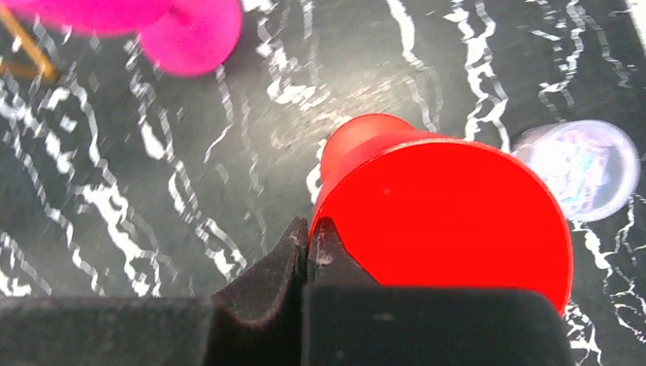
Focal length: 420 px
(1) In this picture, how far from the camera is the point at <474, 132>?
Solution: 294mm
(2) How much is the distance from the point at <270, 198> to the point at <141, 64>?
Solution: 133mm
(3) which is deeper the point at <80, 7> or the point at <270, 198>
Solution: The point at <270, 198>
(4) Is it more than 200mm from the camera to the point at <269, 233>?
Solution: Yes
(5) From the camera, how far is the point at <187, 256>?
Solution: 314mm
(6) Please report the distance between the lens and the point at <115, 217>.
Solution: 314mm
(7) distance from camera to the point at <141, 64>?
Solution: 303mm
